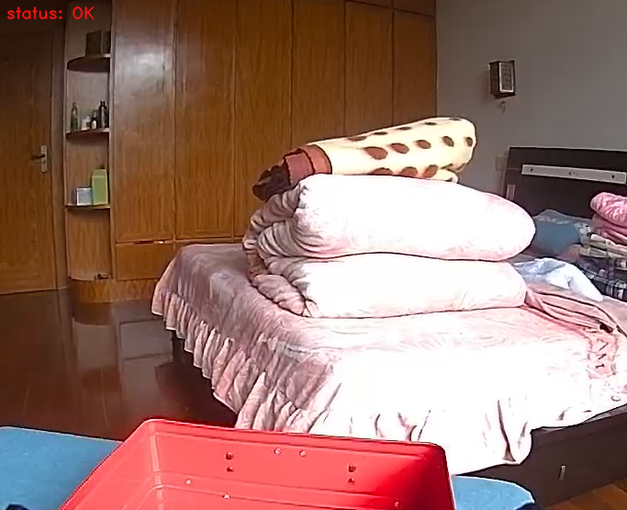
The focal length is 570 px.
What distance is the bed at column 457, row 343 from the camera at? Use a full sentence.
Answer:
The distance between the lens and the bed at column 457, row 343 is 1.16 metres.
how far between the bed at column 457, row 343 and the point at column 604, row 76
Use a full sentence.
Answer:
The segment joining the bed at column 457, row 343 and the point at column 604, row 76 has a length of 2.31 metres.
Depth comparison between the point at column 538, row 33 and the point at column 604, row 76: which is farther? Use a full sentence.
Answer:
Of the two, the point at column 538, row 33 and the point at column 604, row 76, the farther is the point at column 538, row 33.
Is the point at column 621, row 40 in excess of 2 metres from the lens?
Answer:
Yes.
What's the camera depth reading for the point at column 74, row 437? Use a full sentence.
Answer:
The point at column 74, row 437 has a depth from the camera of 0.54 metres.
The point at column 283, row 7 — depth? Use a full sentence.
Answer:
The point at column 283, row 7 sits 3.60 metres from the camera.
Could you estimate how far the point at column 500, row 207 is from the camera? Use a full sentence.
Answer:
The distance from the camera to the point at column 500, row 207 is 1.42 metres.
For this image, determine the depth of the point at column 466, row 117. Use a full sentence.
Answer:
The z-distance from the camera to the point at column 466, row 117 is 3.79 metres.
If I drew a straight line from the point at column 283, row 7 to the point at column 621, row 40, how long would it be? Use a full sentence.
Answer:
In the real scene, the point at column 283, row 7 and the point at column 621, row 40 are separated by 2.15 metres, point to point.
